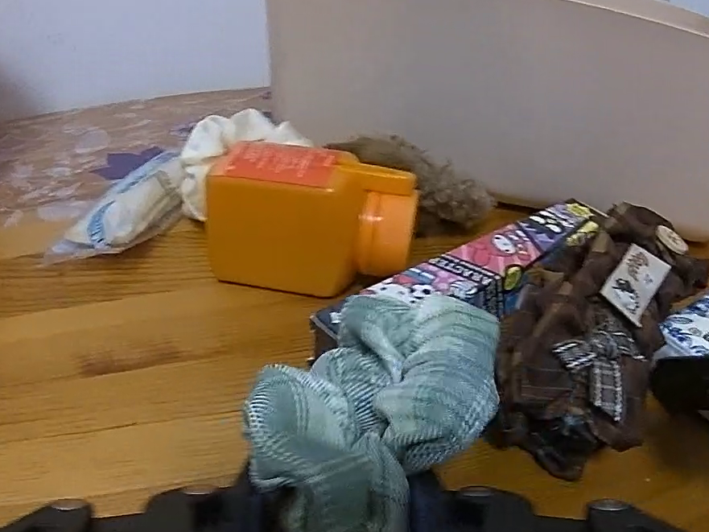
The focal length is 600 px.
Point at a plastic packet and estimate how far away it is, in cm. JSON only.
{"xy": [123, 213], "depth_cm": 25.1}
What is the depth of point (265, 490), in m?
0.114
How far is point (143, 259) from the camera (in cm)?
26.0
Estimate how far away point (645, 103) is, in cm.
24.7
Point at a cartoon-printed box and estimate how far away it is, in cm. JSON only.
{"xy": [469, 270], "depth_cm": 22.0}
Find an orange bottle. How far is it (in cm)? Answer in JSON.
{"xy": [308, 220], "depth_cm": 21.8}
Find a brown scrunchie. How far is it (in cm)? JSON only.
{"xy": [591, 333], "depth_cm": 17.4}
